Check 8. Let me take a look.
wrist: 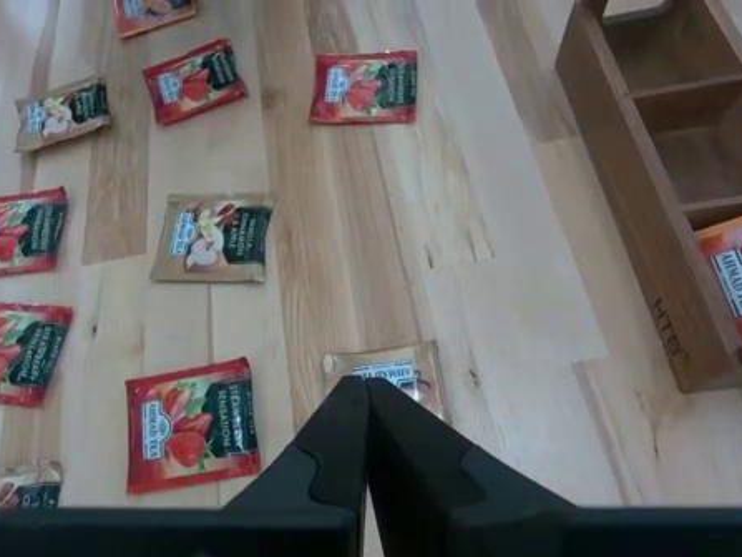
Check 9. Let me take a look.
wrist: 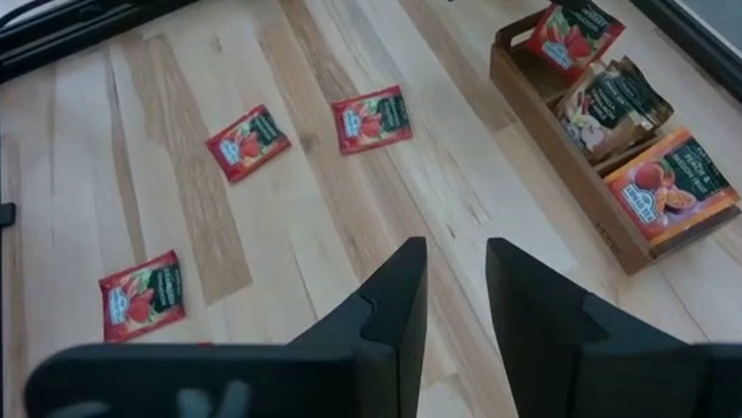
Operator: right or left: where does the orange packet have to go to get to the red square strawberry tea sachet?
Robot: left
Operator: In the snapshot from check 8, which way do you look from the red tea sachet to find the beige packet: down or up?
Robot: up
